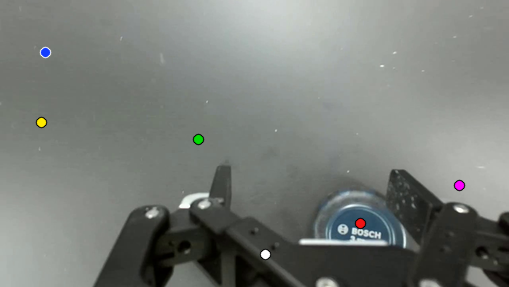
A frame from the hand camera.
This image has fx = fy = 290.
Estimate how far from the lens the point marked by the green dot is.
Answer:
Roughly 262 millimeters
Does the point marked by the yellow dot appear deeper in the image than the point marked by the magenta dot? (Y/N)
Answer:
Y
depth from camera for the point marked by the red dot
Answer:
Roughly 190 millimeters
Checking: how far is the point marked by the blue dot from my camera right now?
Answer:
Roughly 316 millimeters
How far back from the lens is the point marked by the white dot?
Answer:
Roughly 82 millimeters
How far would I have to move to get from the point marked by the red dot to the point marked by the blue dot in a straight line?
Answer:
Roughly 354 millimeters
